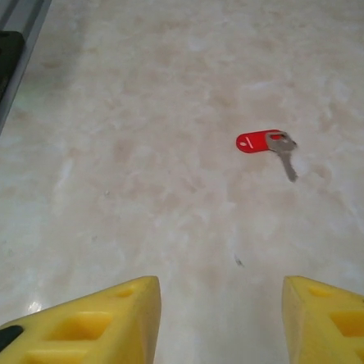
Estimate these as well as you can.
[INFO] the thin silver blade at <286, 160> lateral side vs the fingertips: right
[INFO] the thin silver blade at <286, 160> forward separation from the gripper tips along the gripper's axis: 7.2 inches
